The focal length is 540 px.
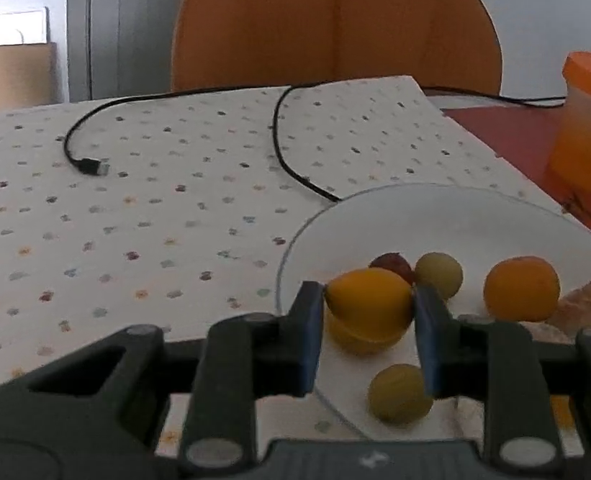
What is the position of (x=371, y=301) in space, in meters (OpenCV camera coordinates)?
(0.022, 0.018, 0.154)

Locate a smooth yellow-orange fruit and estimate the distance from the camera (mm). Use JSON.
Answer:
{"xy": [369, 297], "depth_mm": 154}

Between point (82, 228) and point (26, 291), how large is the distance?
0.198ft

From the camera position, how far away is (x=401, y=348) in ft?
0.845

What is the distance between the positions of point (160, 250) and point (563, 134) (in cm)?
35.4

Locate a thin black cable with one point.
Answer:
(176,95)

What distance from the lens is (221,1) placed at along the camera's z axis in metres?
0.591

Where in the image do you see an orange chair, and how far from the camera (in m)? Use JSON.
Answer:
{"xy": [335, 6], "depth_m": 0.695}

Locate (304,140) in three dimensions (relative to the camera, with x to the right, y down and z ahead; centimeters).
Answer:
(0.7, -8.0, 42.7)

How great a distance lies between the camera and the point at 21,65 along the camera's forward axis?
4.527ft

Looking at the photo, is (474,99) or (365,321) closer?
(365,321)

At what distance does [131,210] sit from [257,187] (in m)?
0.089

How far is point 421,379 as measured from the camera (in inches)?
8.55

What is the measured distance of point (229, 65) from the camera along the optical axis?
0.614 metres

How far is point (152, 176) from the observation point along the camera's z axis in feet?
1.198

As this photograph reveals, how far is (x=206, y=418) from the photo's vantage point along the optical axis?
74 mm

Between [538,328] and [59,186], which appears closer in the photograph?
[538,328]

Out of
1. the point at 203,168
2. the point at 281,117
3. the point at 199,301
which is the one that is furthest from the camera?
the point at 281,117

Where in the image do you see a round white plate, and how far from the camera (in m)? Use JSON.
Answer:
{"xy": [450, 211], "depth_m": 0.319}

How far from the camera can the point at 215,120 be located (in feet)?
1.458

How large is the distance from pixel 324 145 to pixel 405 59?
1.256 feet
